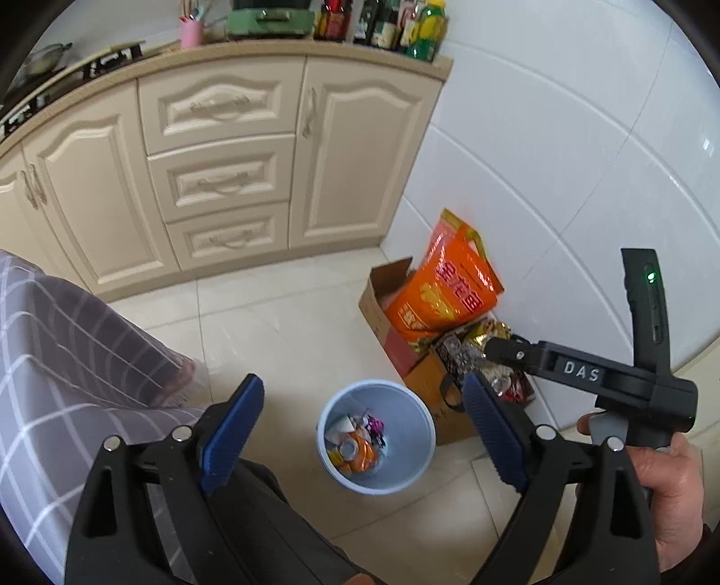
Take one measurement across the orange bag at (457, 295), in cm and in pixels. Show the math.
Real size ≈ 22.8 cm
Opposite edges: (416, 271), (485, 312)
Size in pixels = √((485 - 416)² + (312 - 271)²) = 80 px
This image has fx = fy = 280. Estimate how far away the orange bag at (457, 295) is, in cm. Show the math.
Distance from the camera = focal length · real size / size in pixels = 280 · 22.8 / 80 = 79.8 cm
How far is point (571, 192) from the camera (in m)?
0.419
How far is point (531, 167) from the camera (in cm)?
48.9
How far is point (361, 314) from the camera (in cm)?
98.2
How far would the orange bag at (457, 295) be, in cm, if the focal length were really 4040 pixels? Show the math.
Distance from the camera = focal length · real size / size in pixels = 4040 · 22.8 / 80 = 1151.4 cm
